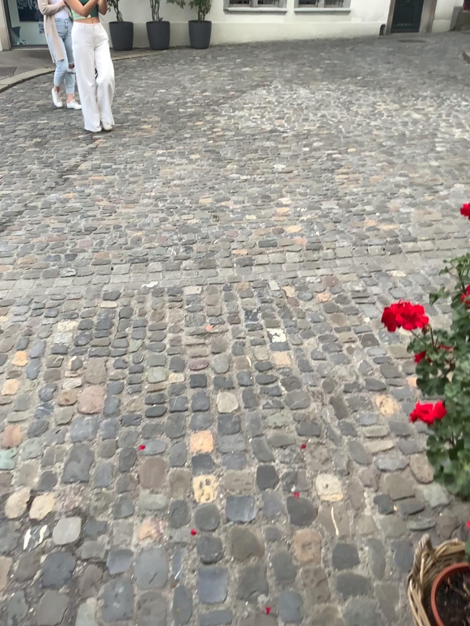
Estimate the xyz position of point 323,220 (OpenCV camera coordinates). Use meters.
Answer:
(0.64, -0.62, 3.73)

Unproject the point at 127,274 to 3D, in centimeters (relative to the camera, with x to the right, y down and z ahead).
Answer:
(-65, -20, 315)

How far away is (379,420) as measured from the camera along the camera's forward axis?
6.70ft

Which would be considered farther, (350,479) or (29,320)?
(29,320)

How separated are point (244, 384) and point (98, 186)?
285cm

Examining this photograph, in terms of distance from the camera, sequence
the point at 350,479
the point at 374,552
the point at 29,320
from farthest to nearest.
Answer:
the point at 29,320 → the point at 350,479 → the point at 374,552

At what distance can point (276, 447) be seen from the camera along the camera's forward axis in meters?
1.93

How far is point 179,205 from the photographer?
159 inches

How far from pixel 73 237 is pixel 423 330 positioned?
119 inches

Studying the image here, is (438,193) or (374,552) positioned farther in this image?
(438,193)

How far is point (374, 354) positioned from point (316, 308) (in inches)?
18.0

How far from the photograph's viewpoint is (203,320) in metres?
2.69

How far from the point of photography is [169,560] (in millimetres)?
1547

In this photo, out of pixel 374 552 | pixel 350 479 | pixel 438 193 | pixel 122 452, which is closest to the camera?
pixel 374 552

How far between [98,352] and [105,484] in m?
0.81

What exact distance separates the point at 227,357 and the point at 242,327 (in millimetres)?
254

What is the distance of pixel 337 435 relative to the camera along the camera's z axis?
6.50 feet

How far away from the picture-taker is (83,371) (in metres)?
2.35

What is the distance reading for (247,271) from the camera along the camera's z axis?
3133 millimetres

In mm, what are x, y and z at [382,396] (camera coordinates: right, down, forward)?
(618, 376, 2168)

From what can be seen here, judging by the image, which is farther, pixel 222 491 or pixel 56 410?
pixel 56 410

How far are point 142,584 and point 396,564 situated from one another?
2.44ft

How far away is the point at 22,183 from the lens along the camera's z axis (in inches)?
179
